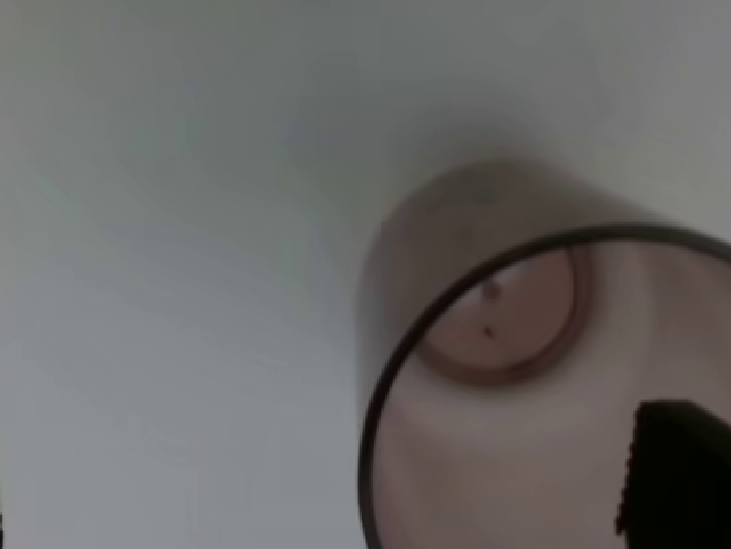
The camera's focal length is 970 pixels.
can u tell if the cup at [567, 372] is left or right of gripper right
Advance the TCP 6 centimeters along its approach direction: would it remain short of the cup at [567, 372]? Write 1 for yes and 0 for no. 1
